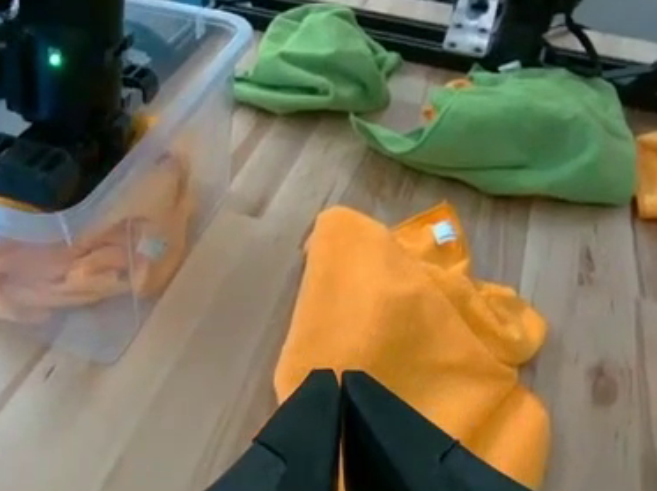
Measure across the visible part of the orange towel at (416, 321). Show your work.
True size ≈ 16.7 cm
Endpoints: (301, 282), (528, 359)
Size in the image = sqrt((528 - 301)^2 + (359 - 282)^2) = 240 px
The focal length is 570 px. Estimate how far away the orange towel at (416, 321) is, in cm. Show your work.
Distance = focal length * true size / size in the image = 570 * 16.7 / 240 = 39.7 cm
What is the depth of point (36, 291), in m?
0.35
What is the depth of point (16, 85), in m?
0.29
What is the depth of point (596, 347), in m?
0.42
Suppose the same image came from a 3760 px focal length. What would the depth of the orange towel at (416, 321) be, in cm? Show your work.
Distance = focal length * true size / size in the image = 3760 * 16.7 / 240 = 261.6 cm
